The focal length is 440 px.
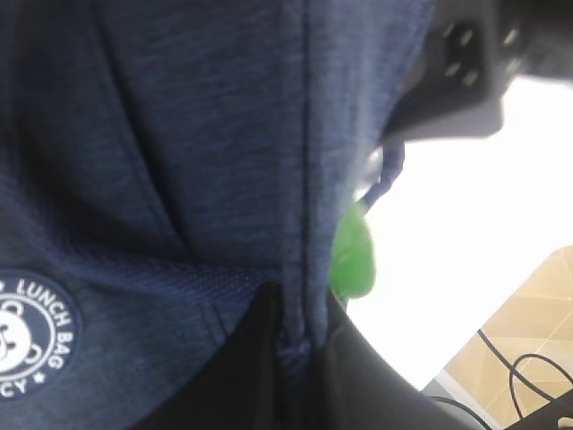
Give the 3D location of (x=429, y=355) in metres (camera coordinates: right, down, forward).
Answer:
(0.126, 0.137, 0.394)

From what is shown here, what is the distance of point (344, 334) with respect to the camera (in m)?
0.086

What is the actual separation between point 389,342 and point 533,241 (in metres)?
0.162

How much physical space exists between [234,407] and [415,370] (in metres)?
0.369

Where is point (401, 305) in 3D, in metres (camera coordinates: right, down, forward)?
(0.097, 0.089, 0.373)

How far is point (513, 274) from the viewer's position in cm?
40.4

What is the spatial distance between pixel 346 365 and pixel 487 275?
36.0 centimetres

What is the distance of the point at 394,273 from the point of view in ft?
1.197

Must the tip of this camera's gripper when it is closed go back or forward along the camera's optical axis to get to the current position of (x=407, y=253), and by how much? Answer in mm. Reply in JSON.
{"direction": "forward", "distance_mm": 244}

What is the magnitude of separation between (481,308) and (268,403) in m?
0.383

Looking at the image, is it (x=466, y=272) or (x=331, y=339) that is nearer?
(x=331, y=339)

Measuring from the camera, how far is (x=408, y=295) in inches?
14.69

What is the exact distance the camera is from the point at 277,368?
0.266 ft

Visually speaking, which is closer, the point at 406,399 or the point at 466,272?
the point at 406,399

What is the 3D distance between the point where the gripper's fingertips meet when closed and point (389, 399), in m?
0.053

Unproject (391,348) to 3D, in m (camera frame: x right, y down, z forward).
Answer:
(0.090, 0.127, 0.380)

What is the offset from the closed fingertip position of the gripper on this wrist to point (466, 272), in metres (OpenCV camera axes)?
(0.154, 0.028, 0.267)

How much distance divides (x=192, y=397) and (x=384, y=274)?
0.310 meters

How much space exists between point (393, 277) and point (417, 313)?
44mm

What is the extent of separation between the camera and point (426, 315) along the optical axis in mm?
383

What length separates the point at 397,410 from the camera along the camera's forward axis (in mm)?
65

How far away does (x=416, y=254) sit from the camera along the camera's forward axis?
0.367 m

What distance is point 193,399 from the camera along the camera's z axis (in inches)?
2.70

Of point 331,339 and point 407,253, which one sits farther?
point 407,253
